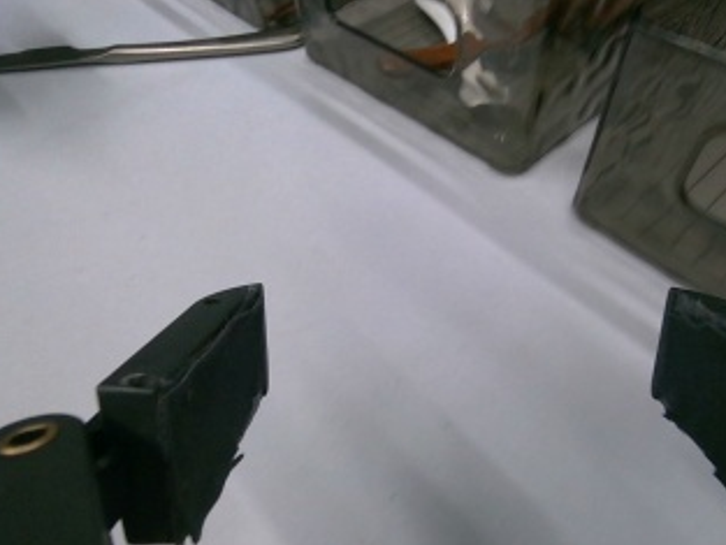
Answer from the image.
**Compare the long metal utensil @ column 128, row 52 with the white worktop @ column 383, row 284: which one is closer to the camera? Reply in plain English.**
Between the long metal utensil @ column 128, row 52 and the white worktop @ column 383, row 284, the one that comes first in depth is the white worktop.

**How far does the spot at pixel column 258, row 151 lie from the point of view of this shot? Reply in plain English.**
The scene depth at the spot at pixel column 258, row 151 is 23.5cm.

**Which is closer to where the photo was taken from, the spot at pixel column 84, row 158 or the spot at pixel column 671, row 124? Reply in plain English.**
Weighing the spot at pixel column 84, row 158 against the spot at pixel column 671, row 124 for camera distance, the nearer is the spot at pixel column 671, row 124.

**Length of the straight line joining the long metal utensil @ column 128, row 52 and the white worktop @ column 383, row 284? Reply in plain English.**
As the crow flies, the long metal utensil @ column 128, row 52 to the white worktop @ column 383, row 284 is 21.8cm.

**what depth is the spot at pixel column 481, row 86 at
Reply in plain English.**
The scene depth at the spot at pixel column 481, row 86 is 18.9cm.

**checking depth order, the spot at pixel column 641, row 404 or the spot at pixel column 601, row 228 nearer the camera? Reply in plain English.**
Comparing how far the spot at pixel column 641, row 404 and the spot at pixel column 601, row 228 are from the camera, the nearer is the spot at pixel column 641, row 404.

